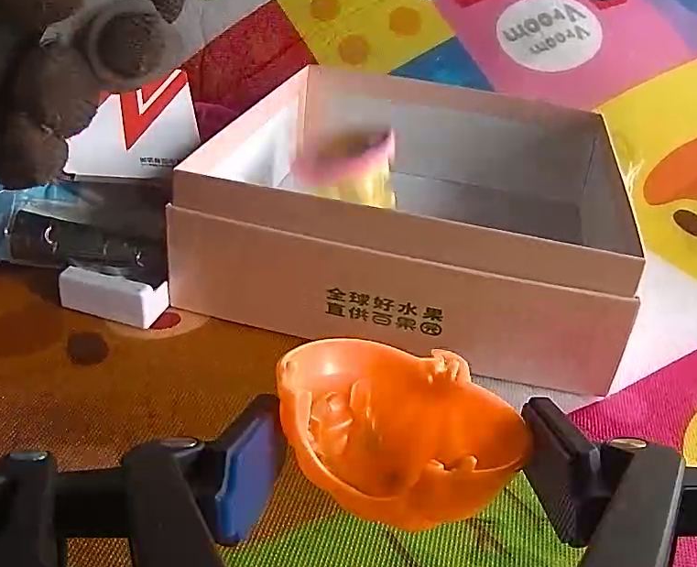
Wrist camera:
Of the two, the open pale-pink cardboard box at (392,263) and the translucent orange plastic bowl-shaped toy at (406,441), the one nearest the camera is the translucent orange plastic bowl-shaped toy.
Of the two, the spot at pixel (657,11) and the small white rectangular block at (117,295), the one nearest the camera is the small white rectangular block at (117,295).
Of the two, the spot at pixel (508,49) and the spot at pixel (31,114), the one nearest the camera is the spot at pixel (31,114).
